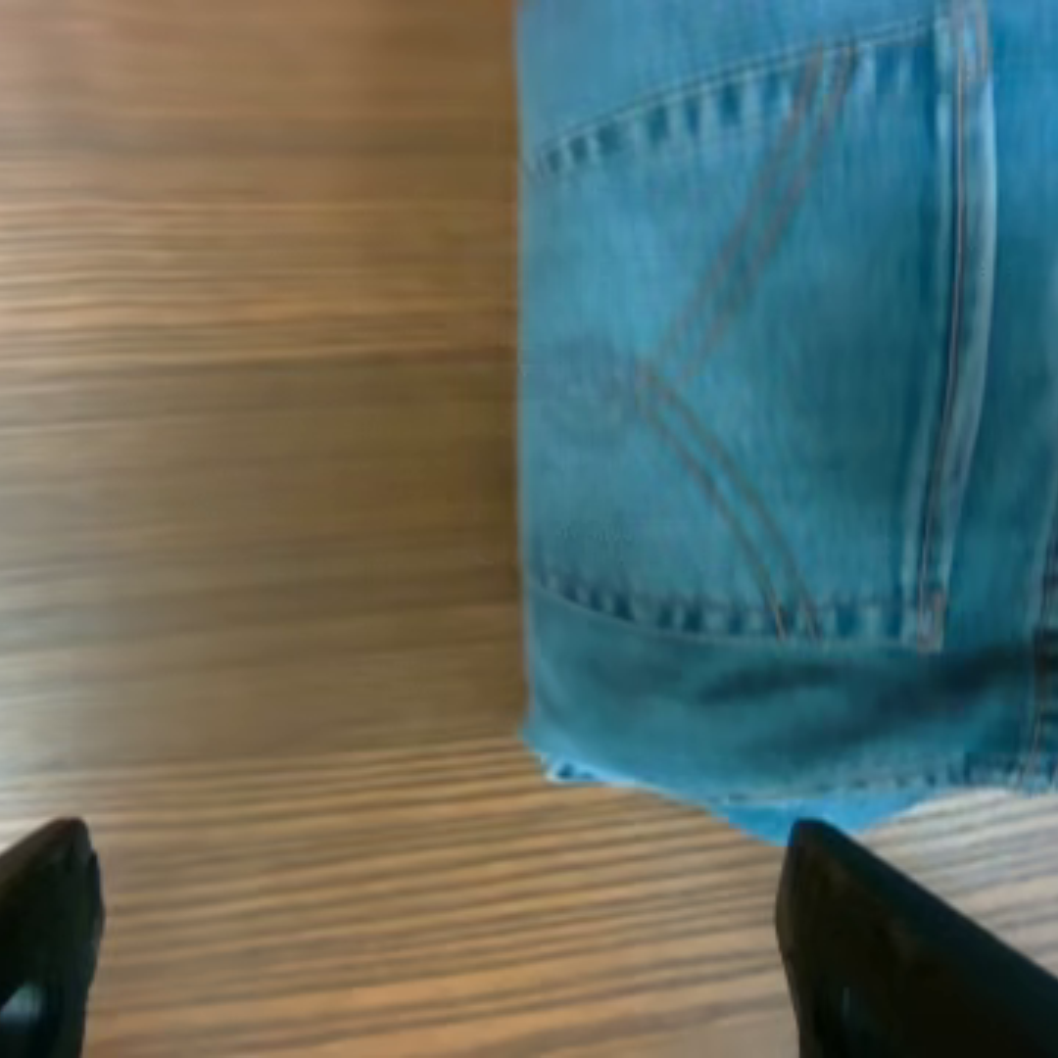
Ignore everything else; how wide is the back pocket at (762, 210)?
117 mm

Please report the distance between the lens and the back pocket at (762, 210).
237 mm

